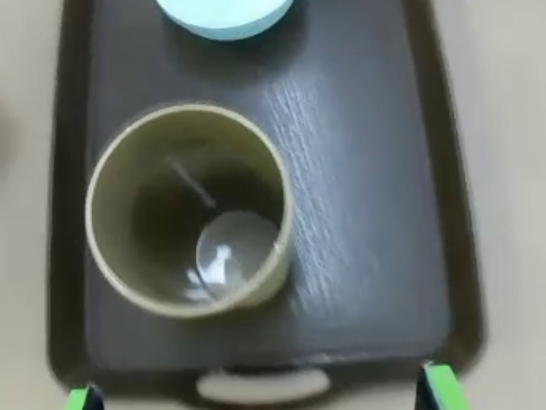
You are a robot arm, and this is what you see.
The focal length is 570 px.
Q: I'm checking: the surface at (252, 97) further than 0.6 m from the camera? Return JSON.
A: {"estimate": false}
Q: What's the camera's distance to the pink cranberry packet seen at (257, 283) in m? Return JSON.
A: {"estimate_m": null}
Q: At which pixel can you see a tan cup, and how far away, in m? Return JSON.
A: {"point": [189, 211], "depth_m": 0.348}
